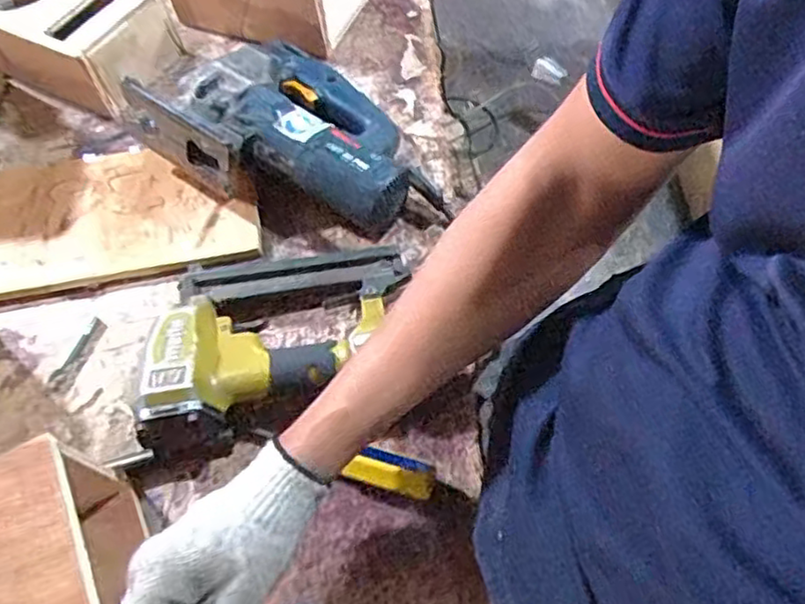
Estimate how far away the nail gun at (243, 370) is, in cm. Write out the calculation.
Opposite edges: (131, 404), (403, 258)
Actual size ≈ 24.5 cm
Size in the image = √((403 − 131)² + (404 − 258)²) = 309 px
Focal length ≈ 660 px
Depth = focal length × actual size ÷ size in the image = 660 × 24.5 ÷ 309 = 52.3 cm
